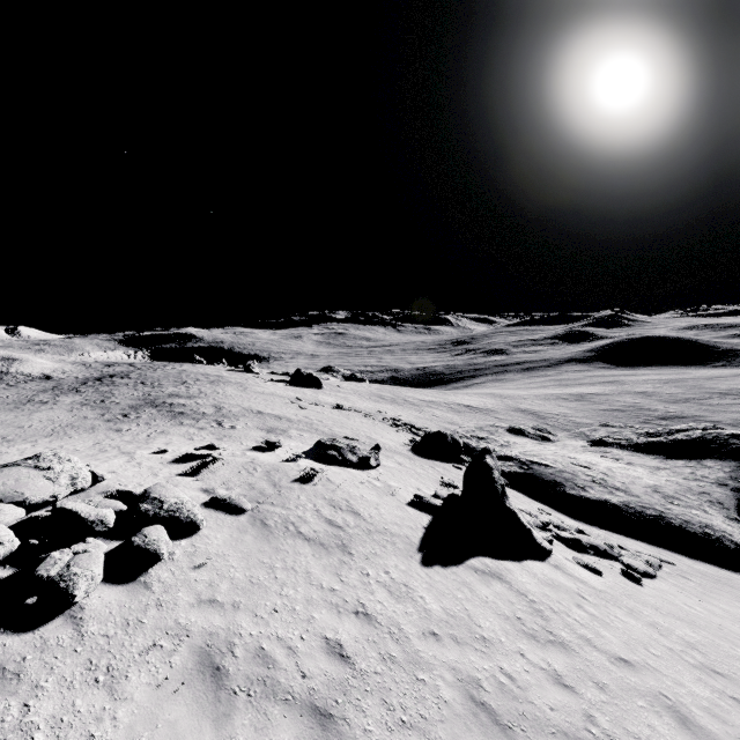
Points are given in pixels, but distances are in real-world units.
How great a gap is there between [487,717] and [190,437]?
18622 millimetres

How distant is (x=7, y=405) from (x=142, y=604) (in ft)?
123

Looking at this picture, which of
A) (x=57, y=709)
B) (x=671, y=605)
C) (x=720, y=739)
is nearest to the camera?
(x=57, y=709)

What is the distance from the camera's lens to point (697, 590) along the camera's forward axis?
13.6m

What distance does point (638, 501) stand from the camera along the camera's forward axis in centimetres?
2144

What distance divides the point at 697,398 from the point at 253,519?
267 feet

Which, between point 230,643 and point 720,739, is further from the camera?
point 720,739

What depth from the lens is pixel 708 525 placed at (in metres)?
19.8

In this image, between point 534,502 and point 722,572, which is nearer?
point 722,572

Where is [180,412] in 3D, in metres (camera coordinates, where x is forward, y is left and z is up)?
(28.00, 14.31, -3.19)

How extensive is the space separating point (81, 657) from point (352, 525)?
6.49m

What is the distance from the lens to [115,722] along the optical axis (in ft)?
14.9

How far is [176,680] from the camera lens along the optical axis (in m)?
5.27

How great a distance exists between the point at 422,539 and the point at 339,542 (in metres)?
2.68

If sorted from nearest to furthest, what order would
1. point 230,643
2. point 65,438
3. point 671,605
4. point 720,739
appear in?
1. point 230,643
2. point 720,739
3. point 671,605
4. point 65,438

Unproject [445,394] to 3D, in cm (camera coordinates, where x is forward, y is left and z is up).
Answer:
(7119, -1457, -478)

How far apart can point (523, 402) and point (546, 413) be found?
340 inches

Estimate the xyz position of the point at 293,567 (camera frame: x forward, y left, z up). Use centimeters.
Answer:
(823, 171, -439)

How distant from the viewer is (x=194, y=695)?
5133 mm

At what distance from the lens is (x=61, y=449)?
53.9ft

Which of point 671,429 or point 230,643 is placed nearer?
point 230,643

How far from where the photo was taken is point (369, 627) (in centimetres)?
711

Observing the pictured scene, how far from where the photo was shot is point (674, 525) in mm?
19516
